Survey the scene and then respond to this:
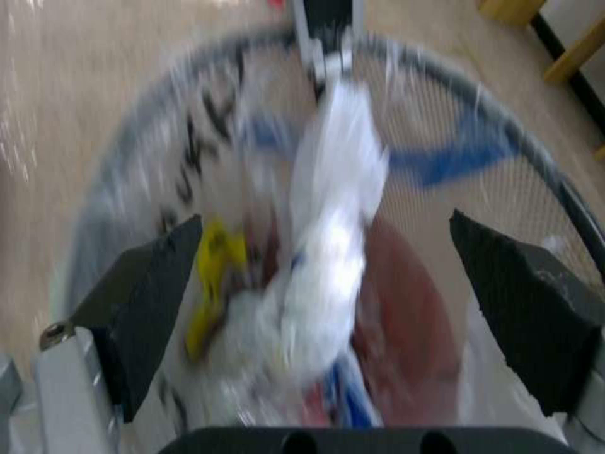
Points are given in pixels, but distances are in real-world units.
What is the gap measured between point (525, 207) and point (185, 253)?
20.1 centimetres

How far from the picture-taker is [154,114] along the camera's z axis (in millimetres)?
148

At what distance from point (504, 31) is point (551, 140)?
20.80 inches

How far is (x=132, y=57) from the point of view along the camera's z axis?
0.58m

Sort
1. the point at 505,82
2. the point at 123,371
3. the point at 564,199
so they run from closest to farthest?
the point at 123,371
the point at 564,199
the point at 505,82

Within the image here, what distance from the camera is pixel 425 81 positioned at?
8.23 inches

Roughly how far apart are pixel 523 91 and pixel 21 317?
5.180 ft

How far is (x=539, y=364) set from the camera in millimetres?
83

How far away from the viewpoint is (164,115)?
0.504 feet

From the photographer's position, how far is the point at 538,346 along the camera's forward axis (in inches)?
3.25

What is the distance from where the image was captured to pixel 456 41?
1172mm

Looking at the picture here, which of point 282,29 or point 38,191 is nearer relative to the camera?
point 282,29

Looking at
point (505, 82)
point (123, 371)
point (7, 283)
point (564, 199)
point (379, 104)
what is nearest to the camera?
point (123, 371)

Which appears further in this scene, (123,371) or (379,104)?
(379,104)

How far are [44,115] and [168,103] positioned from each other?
46.3 centimetres

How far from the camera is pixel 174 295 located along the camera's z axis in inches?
3.96

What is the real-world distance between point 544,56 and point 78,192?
195.8cm

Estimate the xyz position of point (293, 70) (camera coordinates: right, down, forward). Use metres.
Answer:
(-0.006, -0.078, 0.204)

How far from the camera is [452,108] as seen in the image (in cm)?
20.8

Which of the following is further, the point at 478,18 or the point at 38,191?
the point at 478,18

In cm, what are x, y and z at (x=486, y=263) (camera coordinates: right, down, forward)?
(6.1, 0.9, 10.2)

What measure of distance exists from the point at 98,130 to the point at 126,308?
52.1 cm

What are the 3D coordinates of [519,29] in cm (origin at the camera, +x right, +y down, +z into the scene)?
(108.2, -74.2, 152.5)
